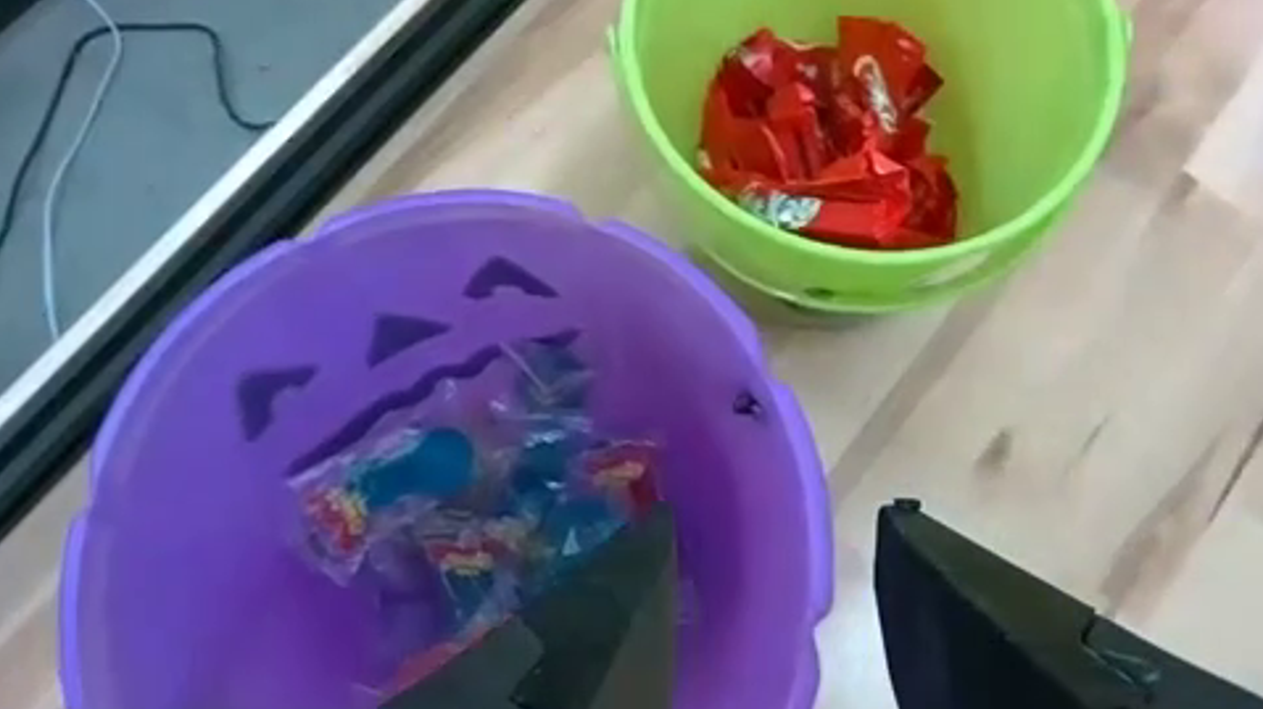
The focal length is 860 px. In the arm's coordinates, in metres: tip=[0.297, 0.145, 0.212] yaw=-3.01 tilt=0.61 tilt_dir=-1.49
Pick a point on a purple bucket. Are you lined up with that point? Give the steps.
Purple bucket: at (209, 633)
Spot straight below the gripper: (711, 591)
Offset right in the image ~ -0.138 m
Offset up in the image ~ -0.014 m
Image right, in the arm's axes = (cos(yaw), sin(yaw)) = (cos(-3.01), sin(-3.01)) = (-0.991, -0.131)
Image up, in the arm's axes = (-sin(yaw), cos(yaw)) = (0.131, -0.991)
Move = offset right * image right + offset up * image up = -0.138 * (-0.991, -0.131) + (-0.014) * (0.131, -0.991) = (0.135, 0.032) m
Goal = tip + move = (0.297, 0.145) + (0.135, 0.032) = (0.432, 0.177) m
Distance to move = sqrt(0.135**2 + 0.032**2) = 0.139 m
Lined up (within 0.02 m)? 0.139 >= 0.02, so no
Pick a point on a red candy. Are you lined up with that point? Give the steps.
Red candy: at (813, 138)
Spot straight below the gripper: (711, 591)
Offset right in the image ~ 0.035 m
Offset up in the image ~ 0.157 m
Image right, in the arm's axes = (cos(yaw), sin(yaw)) = (cos(-3.01), sin(-3.01)) = (-0.991, -0.131)
Image up, in the arm's axes = (-sin(yaw), cos(yaw)) = (0.131, -0.991)
Move = offset right * image right + offset up * image up = 0.035 * (-0.991, -0.131) + 0.157 * (0.131, -0.991) = (-0.014, -0.160) m
Goal = tip + move = (0.297, 0.145) + (-0.014, -0.160) = (0.283, -0.015) m
Distance to move = sqrt((-0.014)**2 + (-0.160)**2) = 0.161 m
Lined up (within 0.02 m)? 0.161 >= 0.02, so no
